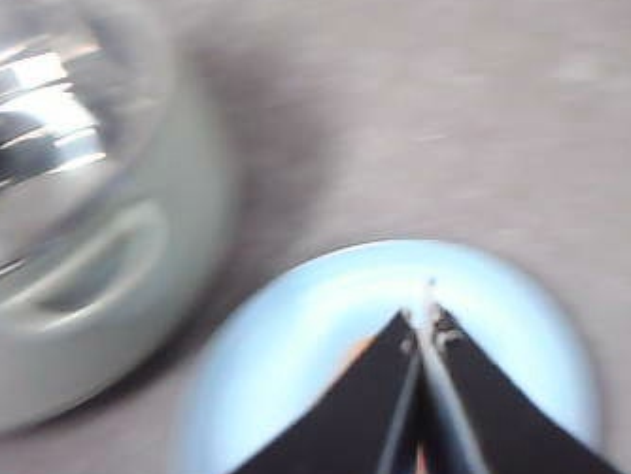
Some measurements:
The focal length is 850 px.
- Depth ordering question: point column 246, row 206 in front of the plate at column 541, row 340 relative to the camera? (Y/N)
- N
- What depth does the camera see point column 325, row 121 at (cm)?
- The camera is 56.8cm from point column 325, row 121.
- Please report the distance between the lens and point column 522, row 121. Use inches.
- 21.0in or so.
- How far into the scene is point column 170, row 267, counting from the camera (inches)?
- The depth is 17.4in.
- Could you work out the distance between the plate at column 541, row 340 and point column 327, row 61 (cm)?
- Best guess: 26.4cm.
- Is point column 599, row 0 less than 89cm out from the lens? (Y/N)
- Y
